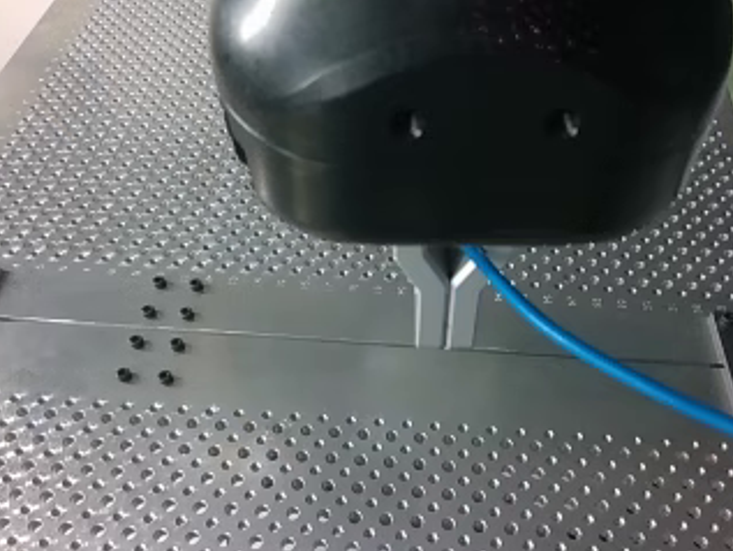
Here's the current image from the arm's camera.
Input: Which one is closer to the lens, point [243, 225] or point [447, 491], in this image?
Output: The nearer one is point [447, 491].
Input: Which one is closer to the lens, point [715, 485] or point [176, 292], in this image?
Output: The nearer one is point [715, 485].
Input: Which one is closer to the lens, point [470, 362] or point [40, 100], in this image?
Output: The nearer one is point [470, 362].
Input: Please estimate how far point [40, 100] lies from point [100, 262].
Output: It's about 25.8 centimeters.
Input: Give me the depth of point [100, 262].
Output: Around 59.9 centimeters.
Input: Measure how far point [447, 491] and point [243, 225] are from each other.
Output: It's about 29.9 centimeters.
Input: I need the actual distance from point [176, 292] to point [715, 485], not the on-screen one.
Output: I'd say 42.4 centimeters.
